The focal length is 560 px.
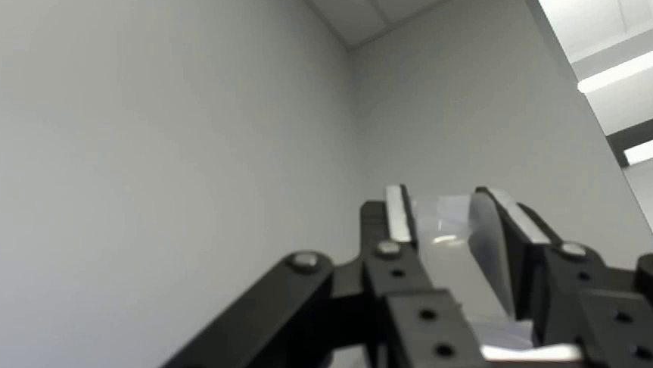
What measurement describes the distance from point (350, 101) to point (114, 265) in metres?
1.167

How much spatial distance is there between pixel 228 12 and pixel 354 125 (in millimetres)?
639

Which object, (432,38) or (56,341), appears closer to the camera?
(56,341)

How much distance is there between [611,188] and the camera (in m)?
1.219

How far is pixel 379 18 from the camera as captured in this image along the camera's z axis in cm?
167.8

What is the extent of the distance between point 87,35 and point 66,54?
2.19 inches

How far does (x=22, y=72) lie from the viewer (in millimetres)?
602

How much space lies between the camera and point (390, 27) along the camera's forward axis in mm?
1711

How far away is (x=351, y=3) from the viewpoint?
5.250ft

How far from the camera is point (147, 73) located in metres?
0.800

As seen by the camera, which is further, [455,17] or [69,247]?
[455,17]

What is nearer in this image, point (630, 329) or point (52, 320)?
point (630, 329)

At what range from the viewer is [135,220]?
690 millimetres

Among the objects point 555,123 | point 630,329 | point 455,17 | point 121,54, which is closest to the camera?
point 630,329

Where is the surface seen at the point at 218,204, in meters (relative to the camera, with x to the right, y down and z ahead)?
(-0.166, 0.031, 0.862)

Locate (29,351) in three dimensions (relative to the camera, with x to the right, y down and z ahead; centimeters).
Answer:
(-26.7, 15.0, 51.3)

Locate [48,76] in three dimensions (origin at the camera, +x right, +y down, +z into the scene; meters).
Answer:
(-0.315, -0.122, 0.631)

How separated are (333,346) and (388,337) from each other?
0.088 feet

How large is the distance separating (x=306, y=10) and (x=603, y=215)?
3.161ft

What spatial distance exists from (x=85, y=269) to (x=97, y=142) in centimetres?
15.8

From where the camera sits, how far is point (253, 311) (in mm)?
107

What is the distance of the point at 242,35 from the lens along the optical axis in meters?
1.134

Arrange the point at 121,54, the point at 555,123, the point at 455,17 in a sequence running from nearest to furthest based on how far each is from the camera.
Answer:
1. the point at 121,54
2. the point at 555,123
3. the point at 455,17
